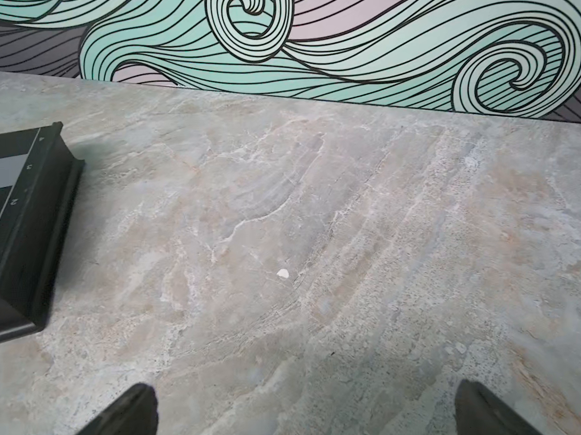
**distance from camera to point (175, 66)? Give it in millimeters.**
435 millimeters

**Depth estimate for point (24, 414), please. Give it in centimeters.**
17.1 centimeters

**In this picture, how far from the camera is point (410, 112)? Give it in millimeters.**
359 millimeters

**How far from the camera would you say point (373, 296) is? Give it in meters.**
0.208 meters

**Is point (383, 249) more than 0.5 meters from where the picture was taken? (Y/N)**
N

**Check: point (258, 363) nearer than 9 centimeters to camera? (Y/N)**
N

